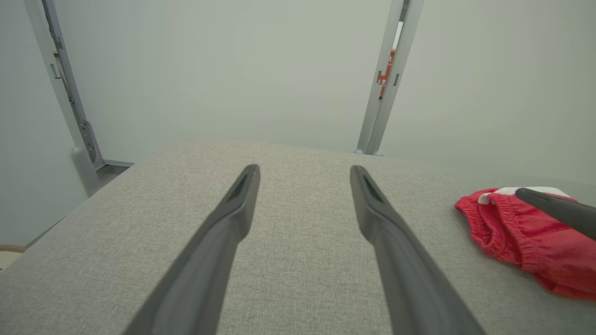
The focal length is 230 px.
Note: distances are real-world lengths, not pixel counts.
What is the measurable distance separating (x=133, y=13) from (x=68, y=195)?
1.786 feet

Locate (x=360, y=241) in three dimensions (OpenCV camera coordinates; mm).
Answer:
(71, 92, 258)

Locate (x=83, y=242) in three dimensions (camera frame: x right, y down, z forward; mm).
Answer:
(-231, 88, 234)

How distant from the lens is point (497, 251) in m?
0.242

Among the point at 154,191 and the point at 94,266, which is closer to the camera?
the point at 94,266

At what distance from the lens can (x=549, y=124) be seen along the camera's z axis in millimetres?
707

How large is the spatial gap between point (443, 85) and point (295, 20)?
47.5cm

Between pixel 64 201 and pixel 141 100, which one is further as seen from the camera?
pixel 141 100

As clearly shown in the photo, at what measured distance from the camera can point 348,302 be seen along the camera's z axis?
0.202m

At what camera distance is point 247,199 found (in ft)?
0.279

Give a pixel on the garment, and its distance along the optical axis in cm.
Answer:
(521, 232), 24.1 cm

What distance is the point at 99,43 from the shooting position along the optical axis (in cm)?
66.8

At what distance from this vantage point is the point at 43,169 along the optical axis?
526 millimetres

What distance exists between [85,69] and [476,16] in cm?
117.6

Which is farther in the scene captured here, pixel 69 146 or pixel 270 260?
pixel 69 146

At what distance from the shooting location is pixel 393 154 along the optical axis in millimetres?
791

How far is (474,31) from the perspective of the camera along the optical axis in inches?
23.72

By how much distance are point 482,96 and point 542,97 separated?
0.194 meters
